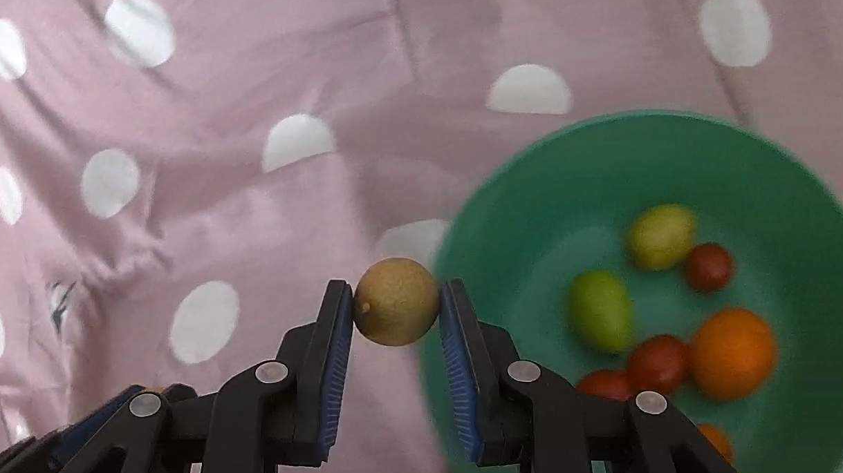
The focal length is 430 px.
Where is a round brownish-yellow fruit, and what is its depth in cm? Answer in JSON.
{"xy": [397, 311], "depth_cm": 11.0}
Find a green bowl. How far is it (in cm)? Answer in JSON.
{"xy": [537, 207], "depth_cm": 21.3}
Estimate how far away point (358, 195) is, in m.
0.280
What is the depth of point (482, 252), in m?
0.197
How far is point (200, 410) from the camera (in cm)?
6.8
